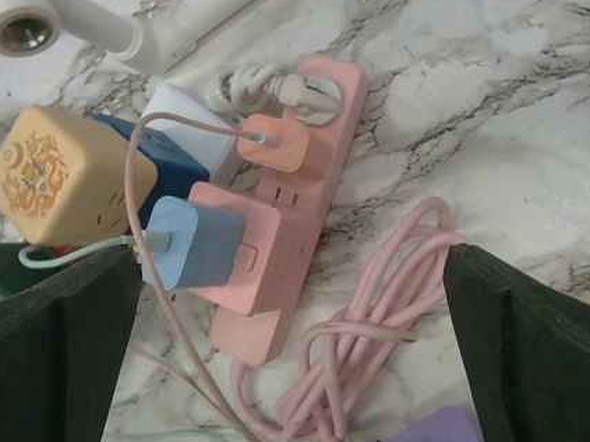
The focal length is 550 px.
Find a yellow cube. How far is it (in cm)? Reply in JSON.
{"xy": [53, 179], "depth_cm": 26.4}
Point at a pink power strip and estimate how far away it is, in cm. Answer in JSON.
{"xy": [286, 209], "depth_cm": 29.8}
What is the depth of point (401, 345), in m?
0.34
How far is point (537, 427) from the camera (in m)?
0.09
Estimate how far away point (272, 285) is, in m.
0.30
